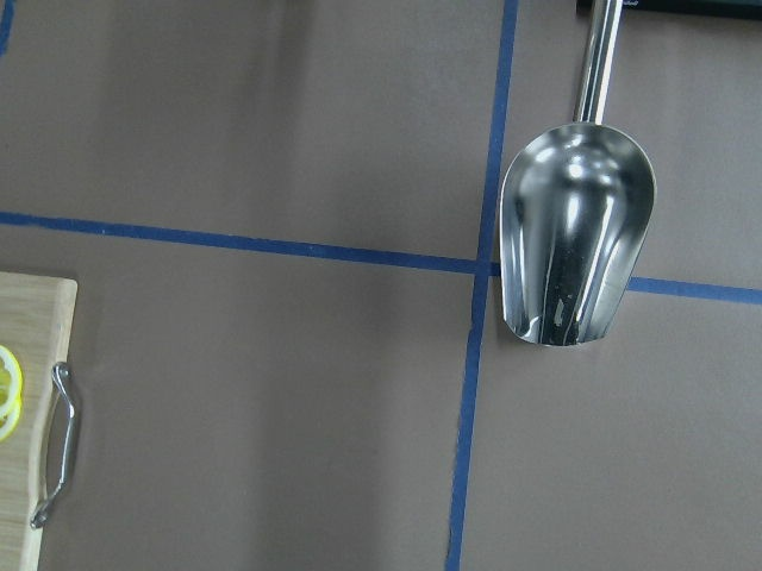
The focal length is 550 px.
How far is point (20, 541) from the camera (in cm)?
39.5
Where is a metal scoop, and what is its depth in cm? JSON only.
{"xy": [578, 195], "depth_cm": 36.2}
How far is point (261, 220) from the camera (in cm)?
41.4
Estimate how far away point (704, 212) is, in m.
0.39
